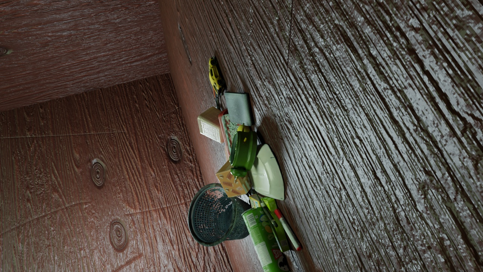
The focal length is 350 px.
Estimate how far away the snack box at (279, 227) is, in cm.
104.5
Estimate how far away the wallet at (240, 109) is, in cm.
103.9
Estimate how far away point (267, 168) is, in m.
0.992
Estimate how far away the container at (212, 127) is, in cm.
128.9
